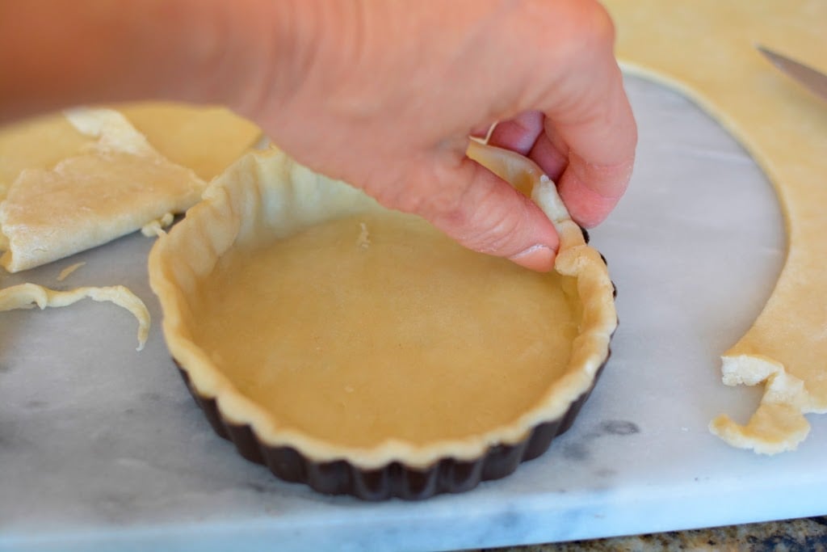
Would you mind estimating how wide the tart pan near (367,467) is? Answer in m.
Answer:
Approximately 0.117 meters
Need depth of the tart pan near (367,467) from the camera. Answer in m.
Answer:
Approximately 0.275 meters
